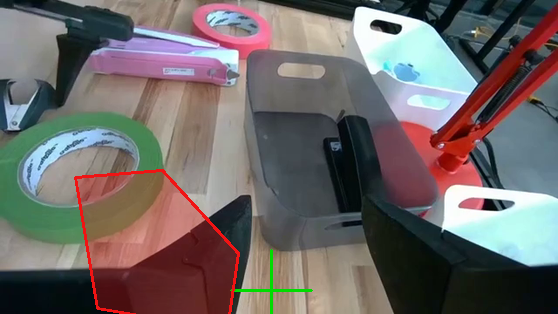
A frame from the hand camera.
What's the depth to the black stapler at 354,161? 27.4 centimeters
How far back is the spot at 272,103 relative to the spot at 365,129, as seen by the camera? 5.4 centimeters
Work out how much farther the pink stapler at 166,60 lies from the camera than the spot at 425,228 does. 25.5 centimeters
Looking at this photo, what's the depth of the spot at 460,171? 33.0 centimeters
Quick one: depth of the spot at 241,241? 8.8 centimeters
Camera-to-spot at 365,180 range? 26.4 centimeters
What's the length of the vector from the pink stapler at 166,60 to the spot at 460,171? 37.2 centimeters
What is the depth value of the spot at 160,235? 23.7 centimeters
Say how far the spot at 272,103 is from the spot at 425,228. 29.1 centimeters
